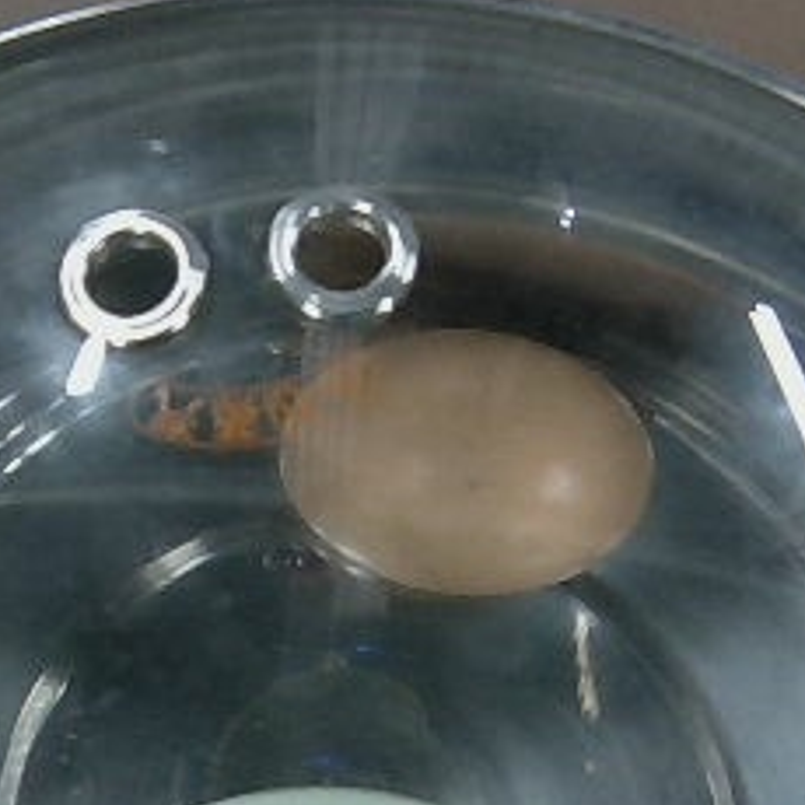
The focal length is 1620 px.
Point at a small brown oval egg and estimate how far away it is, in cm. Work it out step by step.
Pixel: (463, 460)
Edges: (281, 462), (652, 462)
Size in pixels = 652 - 281 = 371 px
True size ≈ 5.8 cm
Depth = focal length · true size / size in pixels = 1620 · 5.8 / 371 = 25.3 cm
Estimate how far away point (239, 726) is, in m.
0.287
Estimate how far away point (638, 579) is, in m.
0.270
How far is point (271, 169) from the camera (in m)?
0.209
